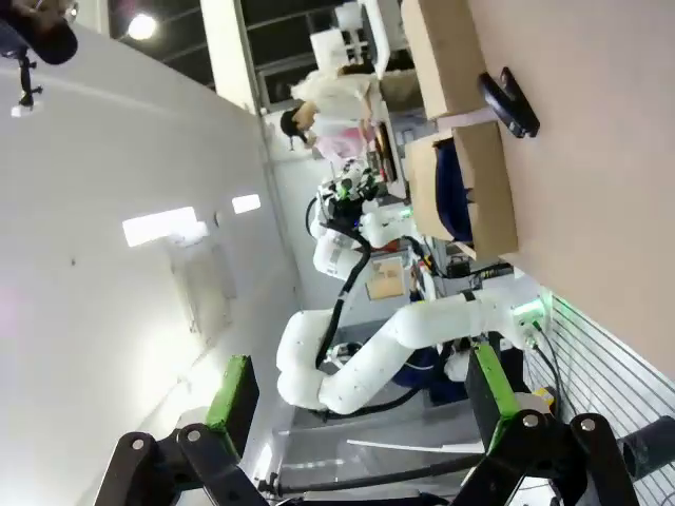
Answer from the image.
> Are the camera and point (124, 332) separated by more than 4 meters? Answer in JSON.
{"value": false}
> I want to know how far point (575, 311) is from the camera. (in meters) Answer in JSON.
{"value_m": 0.71}
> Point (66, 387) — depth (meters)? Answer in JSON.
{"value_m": 1.47}
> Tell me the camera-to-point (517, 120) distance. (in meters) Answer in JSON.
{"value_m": 0.46}
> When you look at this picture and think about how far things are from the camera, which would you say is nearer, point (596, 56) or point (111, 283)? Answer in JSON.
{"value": "point (596, 56)"}
